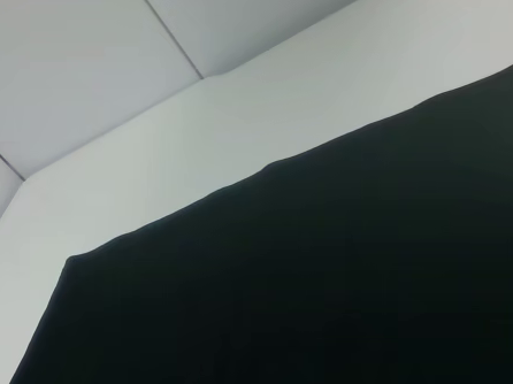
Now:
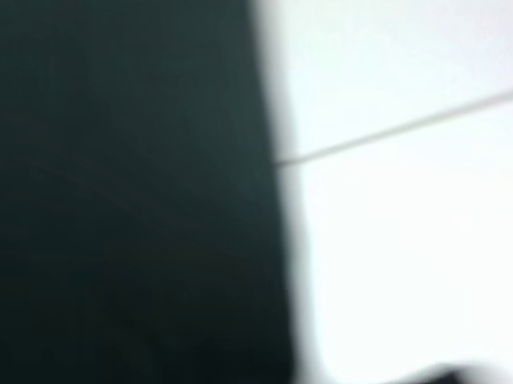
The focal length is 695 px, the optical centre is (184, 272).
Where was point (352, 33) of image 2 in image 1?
out of view
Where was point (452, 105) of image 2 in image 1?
out of view
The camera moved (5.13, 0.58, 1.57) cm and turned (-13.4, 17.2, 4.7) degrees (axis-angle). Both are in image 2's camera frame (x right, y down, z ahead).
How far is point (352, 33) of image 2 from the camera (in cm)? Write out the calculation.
Match in image 1: out of view, so can't triangulate
Depth ≈ 37.5 cm
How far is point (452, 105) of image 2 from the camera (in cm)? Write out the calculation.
Match in image 1: out of view, so can't triangulate
Depth ≈ 32.8 cm
